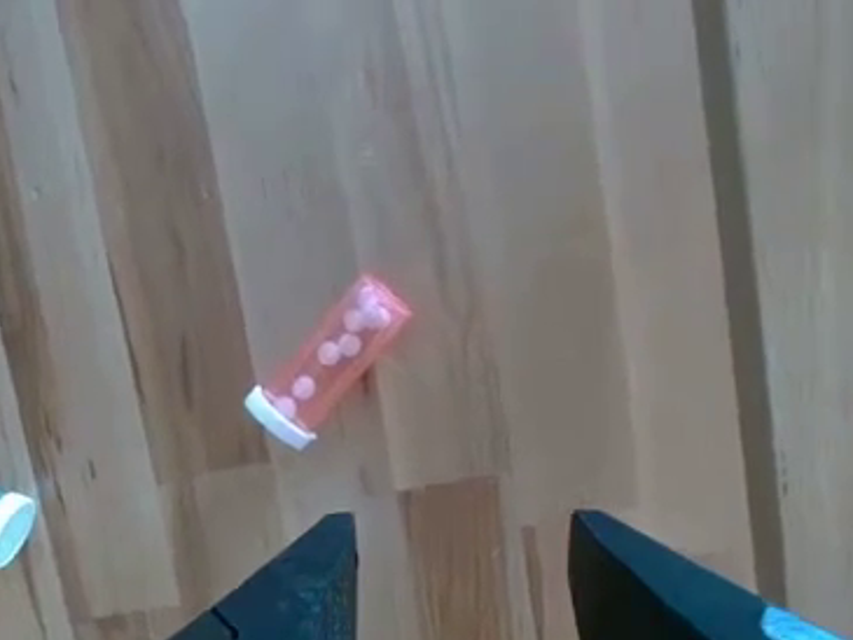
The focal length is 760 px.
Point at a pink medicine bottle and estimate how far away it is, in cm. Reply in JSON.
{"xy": [290, 402], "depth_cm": 26.8}
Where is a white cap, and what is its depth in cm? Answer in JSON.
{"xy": [5, 526], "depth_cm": 26.7}
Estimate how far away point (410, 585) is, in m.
0.29
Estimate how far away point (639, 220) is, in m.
0.27
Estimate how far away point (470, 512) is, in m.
0.28
